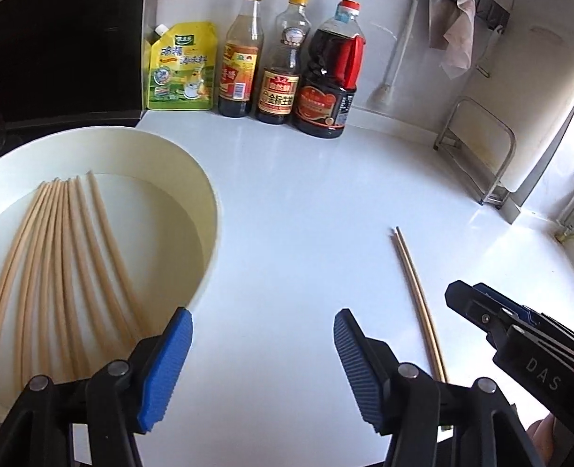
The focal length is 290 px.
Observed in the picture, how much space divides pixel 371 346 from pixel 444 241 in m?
0.350

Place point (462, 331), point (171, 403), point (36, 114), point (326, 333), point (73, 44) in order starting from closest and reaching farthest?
point (171, 403), point (326, 333), point (462, 331), point (73, 44), point (36, 114)

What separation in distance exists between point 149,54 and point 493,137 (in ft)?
2.253

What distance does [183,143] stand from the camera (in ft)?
1.306

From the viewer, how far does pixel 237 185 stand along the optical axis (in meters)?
0.352

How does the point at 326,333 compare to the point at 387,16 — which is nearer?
the point at 326,333

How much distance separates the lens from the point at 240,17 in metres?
0.373

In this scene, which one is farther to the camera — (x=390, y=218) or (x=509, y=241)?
(x=509, y=241)

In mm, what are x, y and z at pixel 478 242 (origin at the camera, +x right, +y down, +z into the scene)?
(319, 13, 399)

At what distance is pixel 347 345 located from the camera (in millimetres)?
101

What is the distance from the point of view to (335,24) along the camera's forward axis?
0.387m

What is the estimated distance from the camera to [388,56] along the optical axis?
49.1cm

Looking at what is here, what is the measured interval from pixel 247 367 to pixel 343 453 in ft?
0.337

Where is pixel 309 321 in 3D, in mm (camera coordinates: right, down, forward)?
(21, 77, 242)

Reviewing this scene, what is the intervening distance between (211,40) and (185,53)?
0.178 ft

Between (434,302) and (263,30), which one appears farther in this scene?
(263,30)

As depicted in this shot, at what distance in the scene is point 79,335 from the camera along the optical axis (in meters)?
0.153

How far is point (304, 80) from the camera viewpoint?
454 millimetres

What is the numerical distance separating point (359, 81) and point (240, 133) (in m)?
0.287

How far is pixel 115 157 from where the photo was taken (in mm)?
266

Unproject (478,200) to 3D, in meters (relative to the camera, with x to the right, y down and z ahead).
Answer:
(0.408, -0.072, 0.510)

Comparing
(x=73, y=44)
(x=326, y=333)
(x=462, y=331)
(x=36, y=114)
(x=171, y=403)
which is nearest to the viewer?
(x=171, y=403)

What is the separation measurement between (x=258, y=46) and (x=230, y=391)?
485mm
